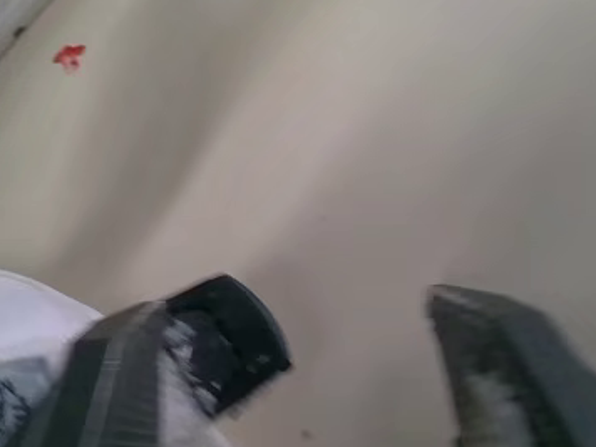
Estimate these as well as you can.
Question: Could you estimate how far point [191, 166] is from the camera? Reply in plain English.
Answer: Maybe 159 millimetres.

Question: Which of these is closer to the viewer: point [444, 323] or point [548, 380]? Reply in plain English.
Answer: Pretty sure it's point [548, 380].

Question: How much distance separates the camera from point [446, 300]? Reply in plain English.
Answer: 102 millimetres.

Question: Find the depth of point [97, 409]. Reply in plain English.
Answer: About 68 millimetres from the camera.

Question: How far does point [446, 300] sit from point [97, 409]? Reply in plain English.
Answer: ~57 millimetres

